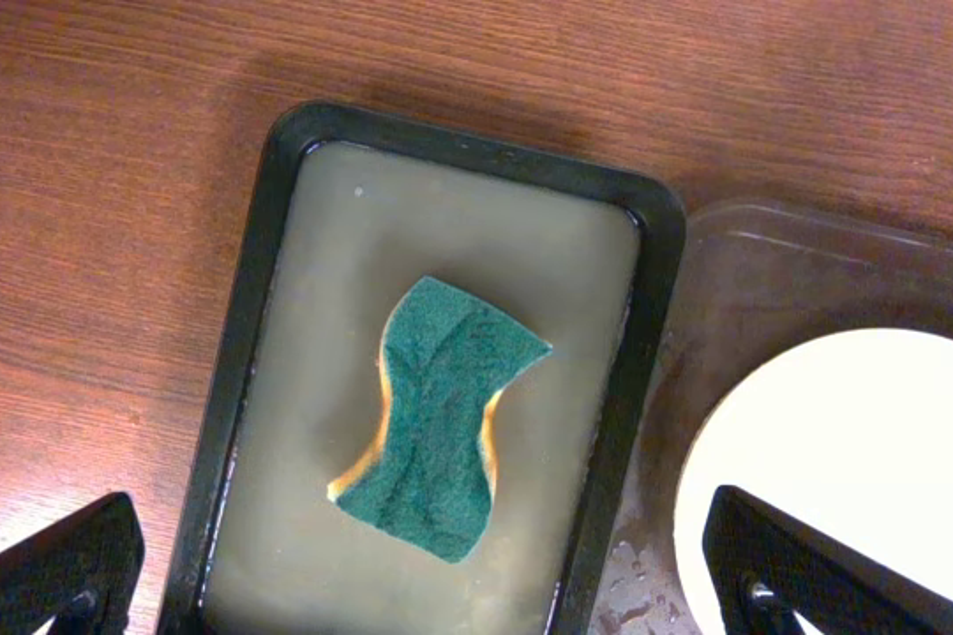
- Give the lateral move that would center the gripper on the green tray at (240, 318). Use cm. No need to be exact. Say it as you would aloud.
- left: nine centimetres
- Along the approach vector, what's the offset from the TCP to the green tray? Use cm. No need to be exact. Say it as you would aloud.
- seventeen centimetres
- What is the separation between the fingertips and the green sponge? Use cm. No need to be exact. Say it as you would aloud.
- seventeen centimetres
